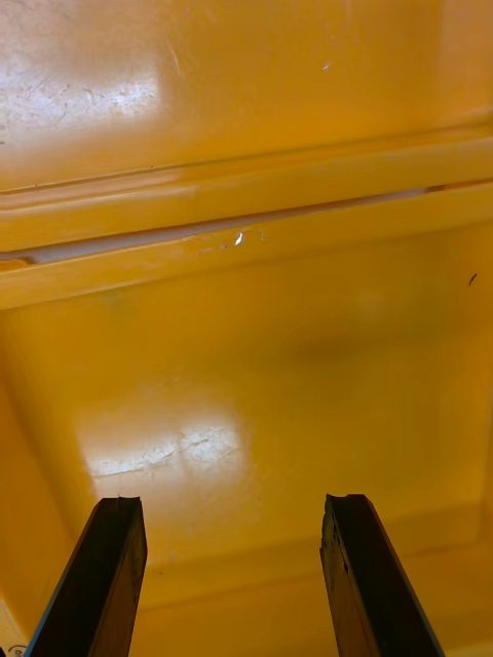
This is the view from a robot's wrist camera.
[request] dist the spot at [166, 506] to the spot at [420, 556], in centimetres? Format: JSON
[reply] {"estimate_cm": 20}
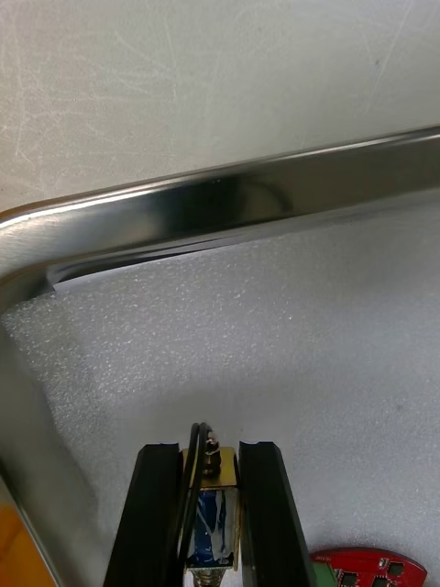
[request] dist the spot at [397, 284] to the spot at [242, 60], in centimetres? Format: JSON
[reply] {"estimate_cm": 8}
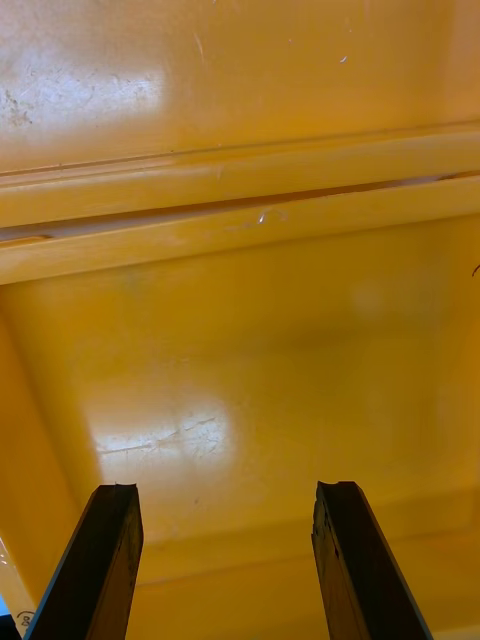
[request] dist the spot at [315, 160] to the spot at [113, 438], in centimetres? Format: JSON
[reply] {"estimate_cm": 21}
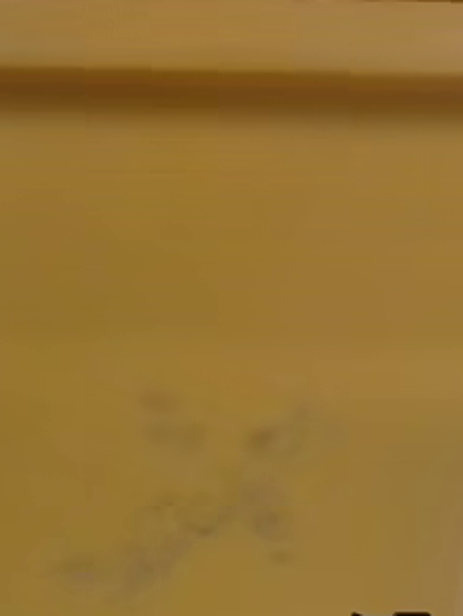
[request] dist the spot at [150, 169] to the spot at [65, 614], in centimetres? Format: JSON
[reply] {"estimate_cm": 15}
